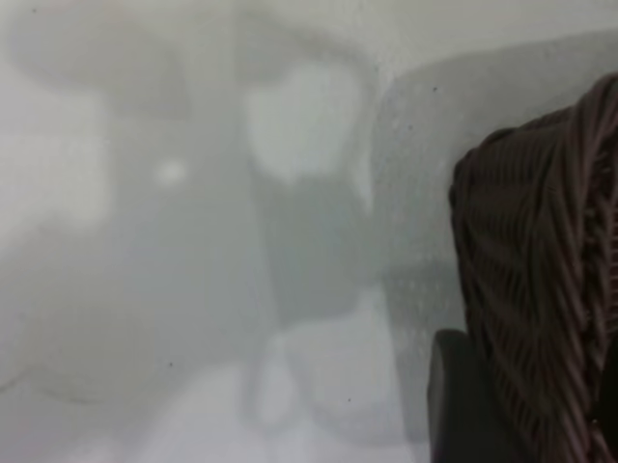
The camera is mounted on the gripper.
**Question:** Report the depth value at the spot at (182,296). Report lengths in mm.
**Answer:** 223 mm

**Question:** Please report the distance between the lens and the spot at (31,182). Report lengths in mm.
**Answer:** 204 mm

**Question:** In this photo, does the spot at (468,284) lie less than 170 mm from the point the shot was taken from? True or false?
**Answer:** false

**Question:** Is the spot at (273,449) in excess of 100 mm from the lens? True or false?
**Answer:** true

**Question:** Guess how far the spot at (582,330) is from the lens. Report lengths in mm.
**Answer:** 153 mm

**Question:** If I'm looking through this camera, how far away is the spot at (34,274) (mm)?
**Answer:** 209 mm

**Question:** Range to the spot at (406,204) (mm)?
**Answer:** 241 mm

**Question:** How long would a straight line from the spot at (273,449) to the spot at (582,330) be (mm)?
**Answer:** 140 mm

